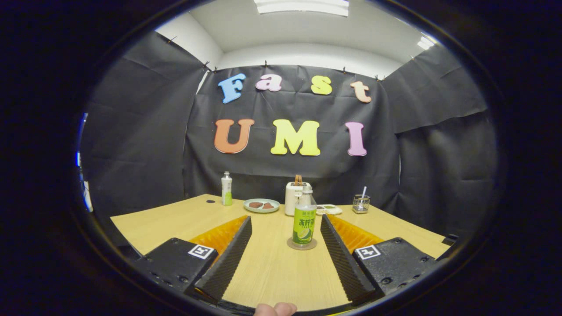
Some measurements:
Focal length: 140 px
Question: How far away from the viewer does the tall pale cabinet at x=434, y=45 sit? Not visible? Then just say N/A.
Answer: N/A

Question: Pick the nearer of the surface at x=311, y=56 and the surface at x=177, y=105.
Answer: The surface at x=177, y=105.

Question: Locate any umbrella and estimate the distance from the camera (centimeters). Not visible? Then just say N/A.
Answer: N/A

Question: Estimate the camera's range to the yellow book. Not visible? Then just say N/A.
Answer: N/A

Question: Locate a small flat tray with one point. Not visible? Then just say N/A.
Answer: x=329, y=209

